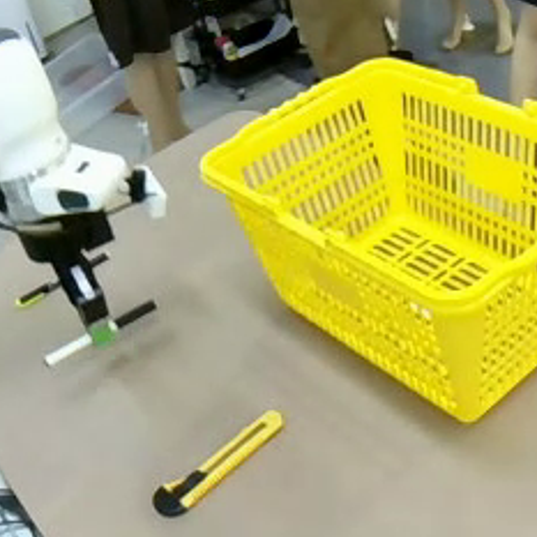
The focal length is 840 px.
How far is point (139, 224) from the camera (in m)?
1.074
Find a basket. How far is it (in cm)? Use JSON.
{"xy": [432, 220], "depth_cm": 93.0}
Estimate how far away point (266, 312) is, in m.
0.903
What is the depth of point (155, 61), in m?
2.461
